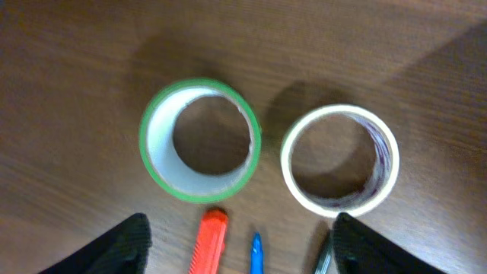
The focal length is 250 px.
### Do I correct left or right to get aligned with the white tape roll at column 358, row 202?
Right

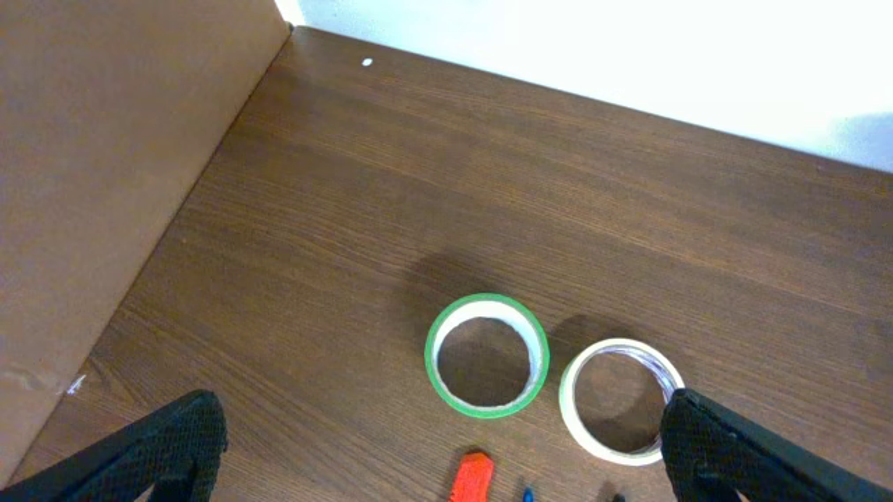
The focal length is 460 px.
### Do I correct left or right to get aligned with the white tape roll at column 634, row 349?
Right

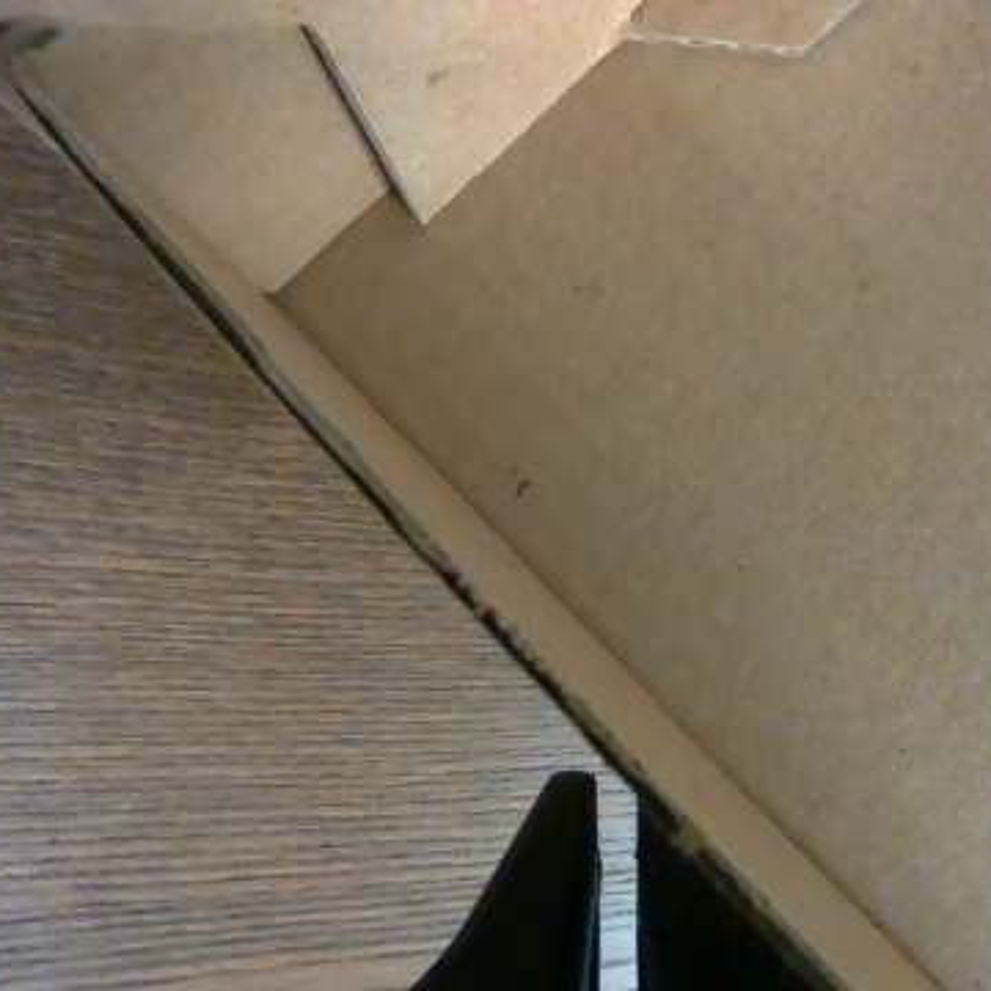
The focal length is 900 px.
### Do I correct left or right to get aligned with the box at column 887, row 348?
Right

